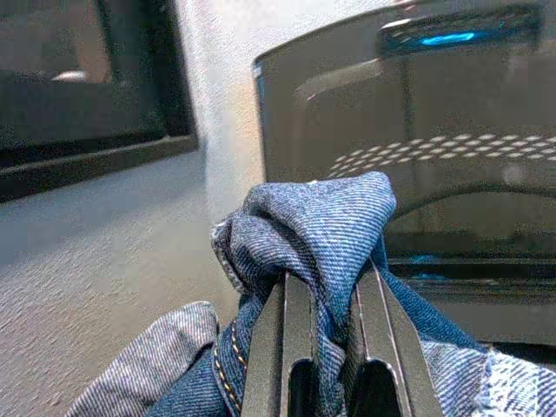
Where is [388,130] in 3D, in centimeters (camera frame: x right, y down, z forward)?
(12.0, -8.5, 39.2)

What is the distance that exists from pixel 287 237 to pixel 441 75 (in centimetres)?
35.0

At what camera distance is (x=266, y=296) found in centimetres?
9.7

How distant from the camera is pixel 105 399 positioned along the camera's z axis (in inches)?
4.64

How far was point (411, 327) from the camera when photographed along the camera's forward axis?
72 mm

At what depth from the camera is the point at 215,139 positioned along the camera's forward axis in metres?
0.62

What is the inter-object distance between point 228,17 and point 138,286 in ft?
1.41

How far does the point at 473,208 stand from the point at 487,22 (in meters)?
0.19

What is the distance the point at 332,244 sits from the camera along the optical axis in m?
0.08

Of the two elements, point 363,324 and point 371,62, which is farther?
point 371,62

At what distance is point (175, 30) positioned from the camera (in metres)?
0.54

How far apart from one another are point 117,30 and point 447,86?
43.3 centimetres

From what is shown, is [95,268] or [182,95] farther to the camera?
[182,95]

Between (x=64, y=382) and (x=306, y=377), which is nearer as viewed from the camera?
(x=306, y=377)

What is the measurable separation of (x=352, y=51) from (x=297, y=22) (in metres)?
0.20

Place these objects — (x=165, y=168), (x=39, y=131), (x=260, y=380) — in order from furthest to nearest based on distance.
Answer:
(x=165, y=168) > (x=39, y=131) > (x=260, y=380)

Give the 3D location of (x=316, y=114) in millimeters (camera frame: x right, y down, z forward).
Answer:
(41, -107, 406)

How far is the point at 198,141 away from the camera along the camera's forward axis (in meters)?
0.60

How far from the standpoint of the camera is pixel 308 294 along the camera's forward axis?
0.08m

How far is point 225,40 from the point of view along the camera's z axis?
570 mm

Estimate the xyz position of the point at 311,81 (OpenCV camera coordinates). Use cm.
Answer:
(3.5, -14.3, 39.9)

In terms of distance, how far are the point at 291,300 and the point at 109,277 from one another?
1.338 ft

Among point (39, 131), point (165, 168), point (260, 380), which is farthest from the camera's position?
point (165, 168)
